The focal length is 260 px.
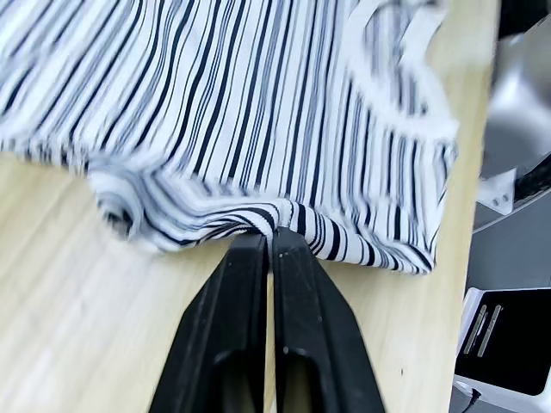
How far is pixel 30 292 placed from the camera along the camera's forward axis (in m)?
0.12

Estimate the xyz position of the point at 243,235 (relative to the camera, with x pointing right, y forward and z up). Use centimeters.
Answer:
(-1.2, 8.9, -0.5)

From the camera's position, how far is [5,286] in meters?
0.12

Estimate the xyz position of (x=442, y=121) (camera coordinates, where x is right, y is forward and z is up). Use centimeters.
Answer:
(12.9, 20.6, 7.9)

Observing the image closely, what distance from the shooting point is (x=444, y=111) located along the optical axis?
21.0 cm

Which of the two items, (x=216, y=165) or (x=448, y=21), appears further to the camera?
(x=448, y=21)

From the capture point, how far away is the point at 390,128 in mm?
195

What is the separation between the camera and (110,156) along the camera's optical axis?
0.14m

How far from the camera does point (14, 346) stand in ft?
0.37

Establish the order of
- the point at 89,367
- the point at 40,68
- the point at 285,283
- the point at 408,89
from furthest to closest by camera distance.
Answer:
the point at 408,89 > the point at 40,68 > the point at 89,367 > the point at 285,283

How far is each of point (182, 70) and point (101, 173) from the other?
3.38 inches

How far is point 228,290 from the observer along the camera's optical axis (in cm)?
6.2

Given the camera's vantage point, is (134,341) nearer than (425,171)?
Yes

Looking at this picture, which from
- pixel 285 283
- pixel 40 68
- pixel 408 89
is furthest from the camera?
pixel 408 89

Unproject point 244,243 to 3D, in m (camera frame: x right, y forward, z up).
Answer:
(-0.011, 0.080, -0.007)

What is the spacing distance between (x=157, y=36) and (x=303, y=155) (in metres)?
0.12

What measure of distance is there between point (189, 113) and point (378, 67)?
152 millimetres

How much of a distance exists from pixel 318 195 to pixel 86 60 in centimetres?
16.4

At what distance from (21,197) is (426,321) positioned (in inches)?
9.20

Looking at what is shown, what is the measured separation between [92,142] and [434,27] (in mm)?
299

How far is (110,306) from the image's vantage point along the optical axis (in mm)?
125

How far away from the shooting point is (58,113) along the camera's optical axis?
14.5 cm

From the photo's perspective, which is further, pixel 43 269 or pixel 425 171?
pixel 425 171
